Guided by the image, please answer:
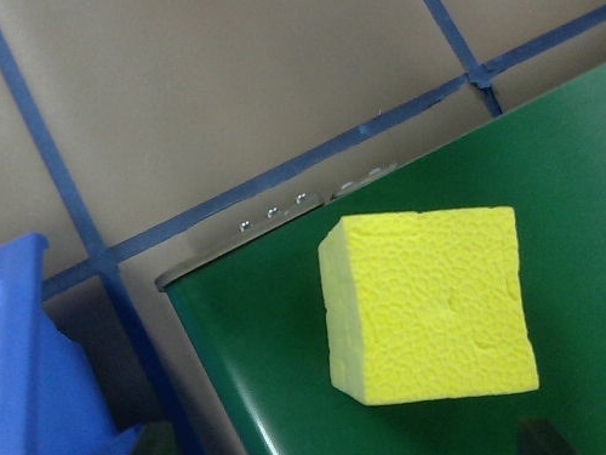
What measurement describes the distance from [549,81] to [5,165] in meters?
0.317

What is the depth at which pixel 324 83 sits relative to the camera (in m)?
0.327

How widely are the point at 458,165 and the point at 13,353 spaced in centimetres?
19.4

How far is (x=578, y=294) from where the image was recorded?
24.6cm

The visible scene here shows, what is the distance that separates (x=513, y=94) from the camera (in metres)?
0.333

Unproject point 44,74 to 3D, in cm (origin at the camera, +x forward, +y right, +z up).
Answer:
(31.8, -14.7, 8.7)

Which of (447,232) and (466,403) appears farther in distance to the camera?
(466,403)

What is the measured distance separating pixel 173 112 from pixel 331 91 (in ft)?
0.299

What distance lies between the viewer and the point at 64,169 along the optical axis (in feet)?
1.018

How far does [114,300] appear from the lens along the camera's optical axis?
0.300 metres

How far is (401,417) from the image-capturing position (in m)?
0.234

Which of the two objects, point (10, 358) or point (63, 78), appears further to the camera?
point (63, 78)

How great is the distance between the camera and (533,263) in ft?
0.811

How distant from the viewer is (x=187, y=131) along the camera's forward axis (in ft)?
1.042

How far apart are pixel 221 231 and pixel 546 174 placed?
0.167 m

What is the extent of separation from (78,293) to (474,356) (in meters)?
0.211

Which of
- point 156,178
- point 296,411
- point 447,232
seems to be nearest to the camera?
point 447,232

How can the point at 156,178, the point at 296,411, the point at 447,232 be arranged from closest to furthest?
the point at 447,232 → the point at 296,411 → the point at 156,178

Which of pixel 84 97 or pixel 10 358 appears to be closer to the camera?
pixel 10 358

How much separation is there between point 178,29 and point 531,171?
211mm

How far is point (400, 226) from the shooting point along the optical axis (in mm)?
190

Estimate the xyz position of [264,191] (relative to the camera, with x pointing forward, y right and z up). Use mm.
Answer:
(315, -22, 20)

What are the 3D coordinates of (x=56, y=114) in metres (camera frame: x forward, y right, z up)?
(0.315, -0.139, 0.063)
